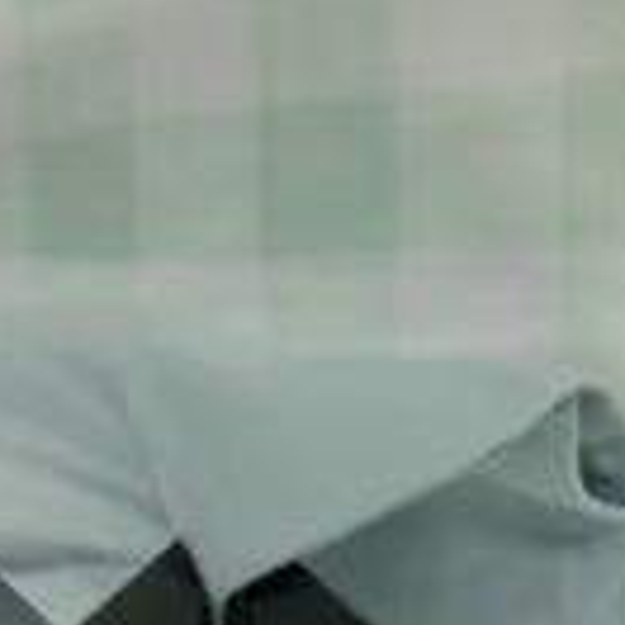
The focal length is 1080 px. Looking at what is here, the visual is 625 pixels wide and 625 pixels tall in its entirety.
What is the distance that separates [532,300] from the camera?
26.1 cm

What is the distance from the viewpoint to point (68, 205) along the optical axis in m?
0.315

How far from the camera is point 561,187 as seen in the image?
254mm

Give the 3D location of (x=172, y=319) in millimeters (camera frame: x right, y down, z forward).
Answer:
(-40, 2, 306)

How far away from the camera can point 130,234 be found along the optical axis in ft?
1.009

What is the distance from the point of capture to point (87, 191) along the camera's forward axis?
12.26 inches

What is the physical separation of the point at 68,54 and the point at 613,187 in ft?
0.508

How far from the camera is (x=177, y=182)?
11.73 inches

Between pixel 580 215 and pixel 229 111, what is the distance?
94 mm

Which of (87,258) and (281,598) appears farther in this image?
(87,258)

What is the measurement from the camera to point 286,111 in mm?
280

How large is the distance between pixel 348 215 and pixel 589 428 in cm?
7.8

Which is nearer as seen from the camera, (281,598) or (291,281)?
(281,598)

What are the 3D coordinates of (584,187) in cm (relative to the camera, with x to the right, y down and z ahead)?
(6.1, -2.8, 25.2)

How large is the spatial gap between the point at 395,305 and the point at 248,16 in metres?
0.083

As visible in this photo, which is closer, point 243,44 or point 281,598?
point 281,598

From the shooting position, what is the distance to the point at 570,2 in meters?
0.247

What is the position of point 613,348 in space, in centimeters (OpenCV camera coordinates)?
(6.8, 0.8, 25.5)

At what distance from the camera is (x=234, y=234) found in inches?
11.53

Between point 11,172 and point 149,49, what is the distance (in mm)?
61

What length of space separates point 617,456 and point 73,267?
161mm
